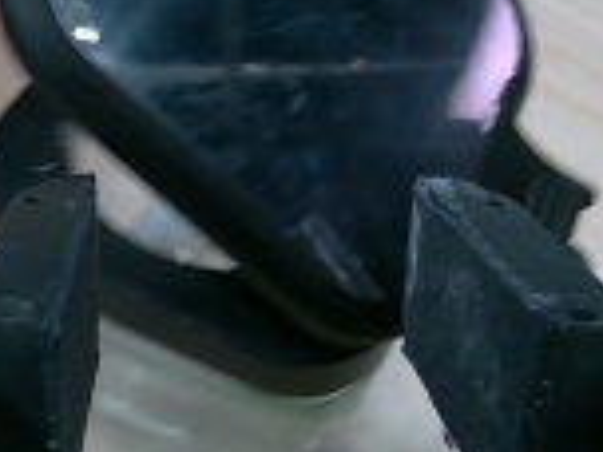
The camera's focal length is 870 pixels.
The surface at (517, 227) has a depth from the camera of 89 mm.
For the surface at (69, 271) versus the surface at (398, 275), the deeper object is the surface at (398, 275).
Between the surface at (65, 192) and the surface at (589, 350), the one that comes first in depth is the surface at (589, 350).
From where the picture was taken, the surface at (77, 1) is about 112 mm away.
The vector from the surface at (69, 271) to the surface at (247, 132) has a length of 49 mm.
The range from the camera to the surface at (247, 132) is 121 mm.
